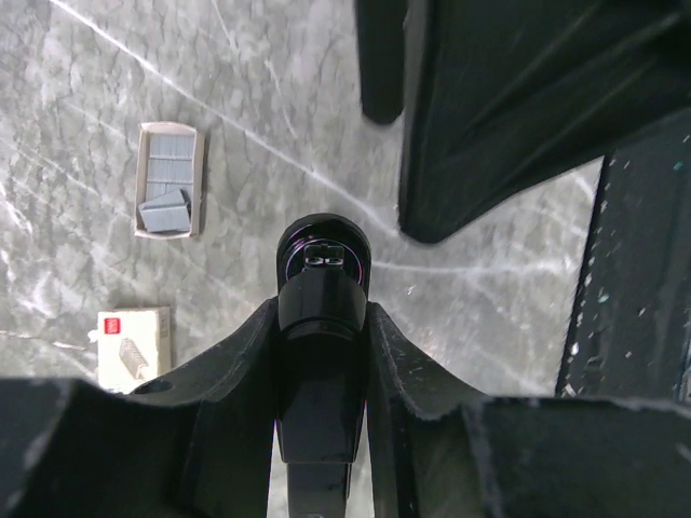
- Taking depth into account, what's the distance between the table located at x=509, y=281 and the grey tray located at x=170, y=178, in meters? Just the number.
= 0.192
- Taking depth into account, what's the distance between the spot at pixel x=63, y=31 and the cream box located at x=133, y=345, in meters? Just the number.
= 0.177
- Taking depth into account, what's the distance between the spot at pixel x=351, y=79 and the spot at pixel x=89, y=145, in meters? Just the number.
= 0.149
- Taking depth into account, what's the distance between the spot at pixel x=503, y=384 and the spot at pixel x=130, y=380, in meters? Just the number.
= 0.197
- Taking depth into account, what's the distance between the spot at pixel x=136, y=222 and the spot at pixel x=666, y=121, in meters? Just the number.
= 0.227
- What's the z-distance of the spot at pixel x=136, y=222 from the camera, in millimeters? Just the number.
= 226
